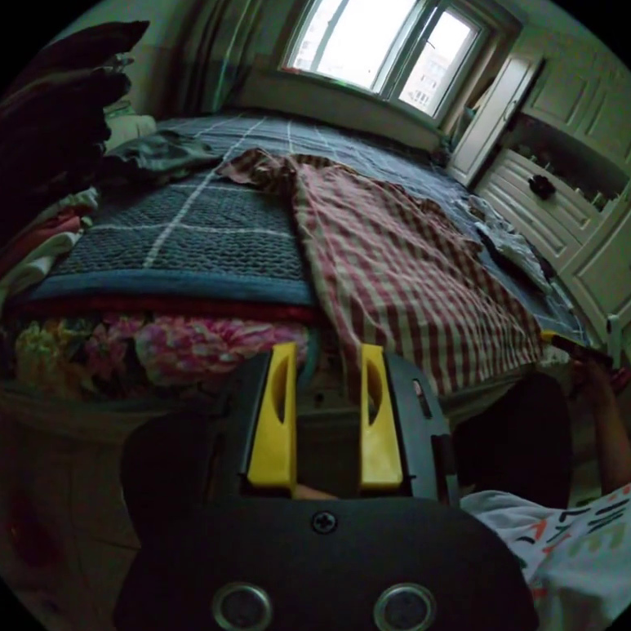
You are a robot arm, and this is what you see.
Prompt: Which is the far one, pixel (x=459, y=327) or pixel (x=262, y=152)?
Response: pixel (x=262, y=152)

Prompt: I want the one farther from the camera, pixel (x=237, y=219) or pixel (x=444, y=373).
Response: pixel (x=237, y=219)

Prompt: From the camera, how far is pixel (x=433, y=370) in cm?
Response: about 30.8 centimeters

Prompt: How much is the distance from pixel (x=262, y=152) to pixel (x=459, y=327) in cm?
Response: about 62.4 centimeters

Prompt: Say which is nearer to the lens: pixel (x=441, y=259) or pixel (x=275, y=281).
Response: pixel (x=275, y=281)

Prompt: What is the distance between pixel (x=237, y=219) and pixel (x=441, y=259), measured point to point in cm?
Response: about 43.9 centimeters

